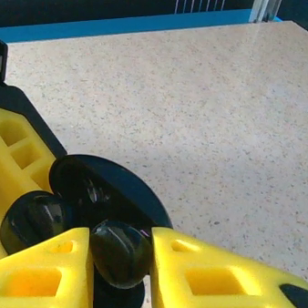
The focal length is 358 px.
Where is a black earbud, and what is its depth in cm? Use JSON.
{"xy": [120, 248], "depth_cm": 8.3}
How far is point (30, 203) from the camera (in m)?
0.106
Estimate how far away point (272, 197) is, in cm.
36.9
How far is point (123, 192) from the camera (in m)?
0.106
